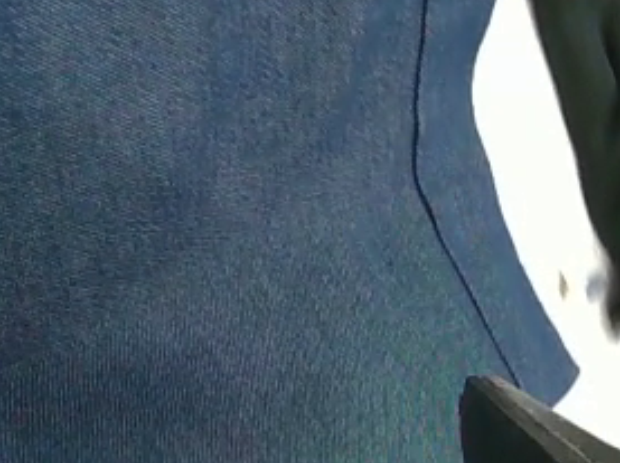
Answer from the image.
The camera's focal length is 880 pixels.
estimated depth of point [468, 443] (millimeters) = 147
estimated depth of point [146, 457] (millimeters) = 180
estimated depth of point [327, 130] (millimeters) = 205
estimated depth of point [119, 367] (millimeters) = 169
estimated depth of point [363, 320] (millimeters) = 222
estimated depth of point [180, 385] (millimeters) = 182
